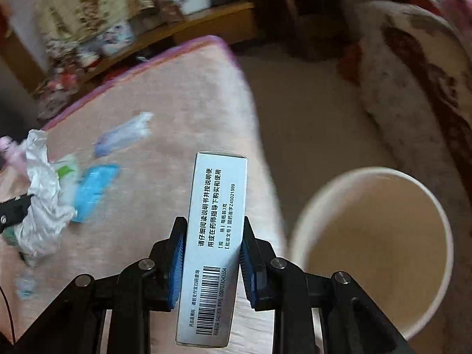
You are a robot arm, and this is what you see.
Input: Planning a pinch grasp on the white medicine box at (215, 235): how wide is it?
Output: around 2.6 cm
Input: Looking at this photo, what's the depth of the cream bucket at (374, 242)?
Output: around 34.2 cm
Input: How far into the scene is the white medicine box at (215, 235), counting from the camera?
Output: around 9.7 cm
